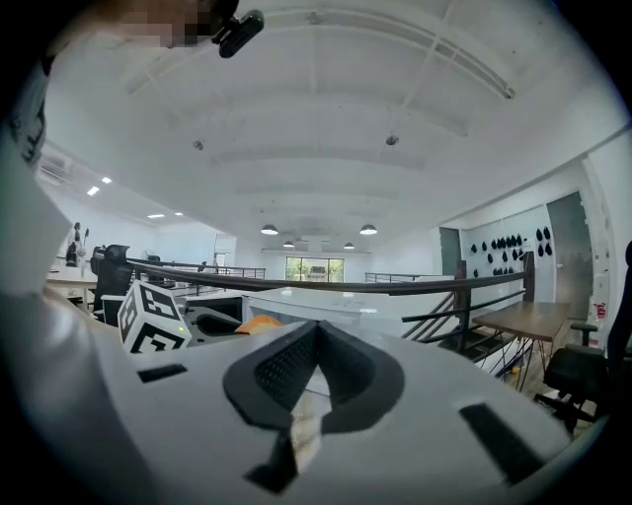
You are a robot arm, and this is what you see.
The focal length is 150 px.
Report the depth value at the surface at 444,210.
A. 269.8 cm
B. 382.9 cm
A

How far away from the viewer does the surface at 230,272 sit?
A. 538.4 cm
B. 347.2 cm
A

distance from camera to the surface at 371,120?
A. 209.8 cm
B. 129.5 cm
A

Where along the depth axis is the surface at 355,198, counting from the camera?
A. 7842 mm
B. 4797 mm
B

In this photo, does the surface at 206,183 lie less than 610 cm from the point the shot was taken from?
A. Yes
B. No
A

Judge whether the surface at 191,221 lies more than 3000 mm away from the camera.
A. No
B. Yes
B

